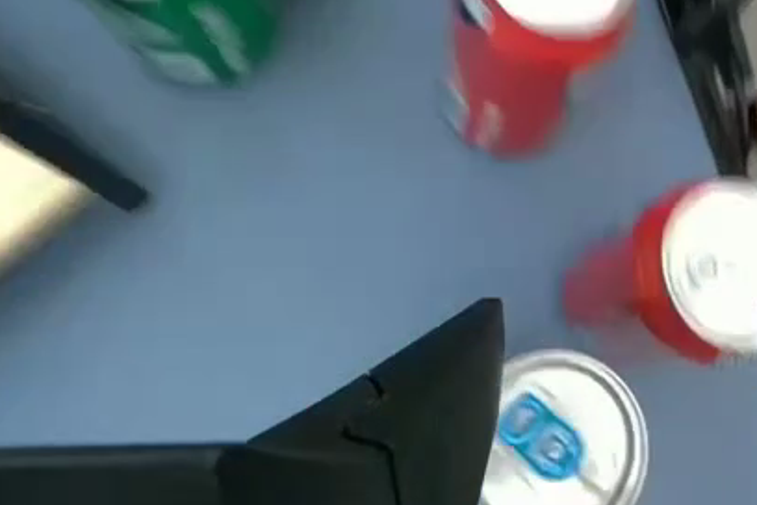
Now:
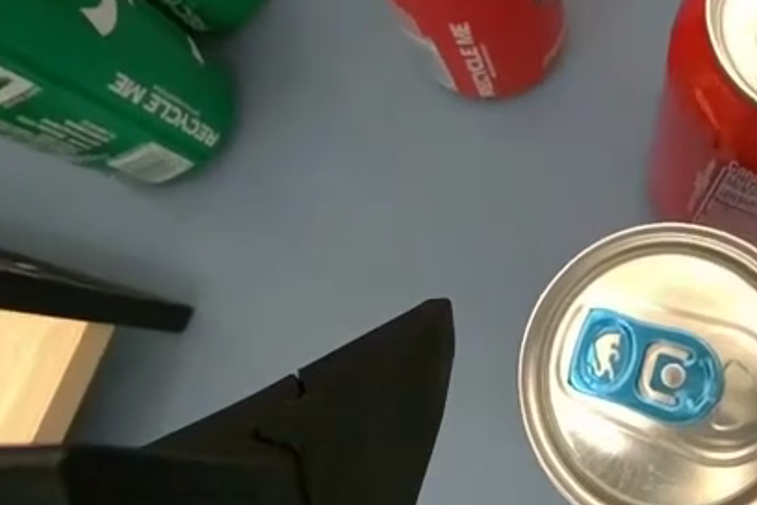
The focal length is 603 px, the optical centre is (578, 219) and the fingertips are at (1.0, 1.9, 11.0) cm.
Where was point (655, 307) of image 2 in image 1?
[561, 403]
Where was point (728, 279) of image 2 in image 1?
[608, 407]
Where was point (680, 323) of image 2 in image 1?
[570, 420]
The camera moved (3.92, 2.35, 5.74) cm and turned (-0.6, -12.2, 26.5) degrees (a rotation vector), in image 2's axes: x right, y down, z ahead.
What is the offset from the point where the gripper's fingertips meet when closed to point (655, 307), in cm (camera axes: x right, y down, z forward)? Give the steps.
Match in image 1: (561, 403)
Lens distortion: small
Without the rotation = (561, 403) rotated by (0.6, 12.2, -26.5) degrees = (772, 360)
Disparity in x = 772 - 655 = 117 px
Pixels from centre = 772 - 578 = 194 px
Depth = (focal length * move right - pixels from centre * move ahead) / disparity = (603 * 3.92 - 194 * 5.74) / 117 = (2363.76 - 1113.56) / 117 = 1250.2 / 117 = 10.7 cm
Right of the camera = (x - centre x) * depth / focal length = (655 - 578) * 10.7 / 603 = 1.4 cm
Down from the camera = (y - centre y) * depth / focal length = (307 - 219) * 10.7 / 603 = 1.6 cm
Offset = (right, down, depth) - fingertips = (1.4, 1.6, 10.7) - (1.0, 1.9, 11.0) = (0.4, -0.3, -0.3) cm
Between the fingers? yes
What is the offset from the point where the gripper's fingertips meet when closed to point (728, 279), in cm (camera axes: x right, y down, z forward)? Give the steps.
Match in image 1: (608, 407)
Lens distortion: small
Without the rotation = (608, 407) rotated by (0.6, 12.2, -26.5) degrees = (820, 345)
Disparity in x = 820 - 728 = 92 px
Pixels from centre = 820 - 578 = 242 px
Depth = (focal length * move right - pixels from centre * move ahead) / disparity = (603 * 3.92 - 242 * 5.74) / 92 = (2363.76 - 1389.08) / 92 = 974.68 / 92 = 10.6 cm
Right of the camera = (x - centre x) * depth / focal length = (728 - 578) * 10.6 / 603 = 2.6 cm
Down from the camera = (y - centre y) * depth / focal length = (279 - 219) * 10.6 / 603 = 1.1 cm
Offset = (right, down, depth) - fingertips = (2.6, 1.1, 10.6) - (1.0, 1.9, 11.0) = (1.6, -0.8, -0.4) cm
Between the fingers? yes
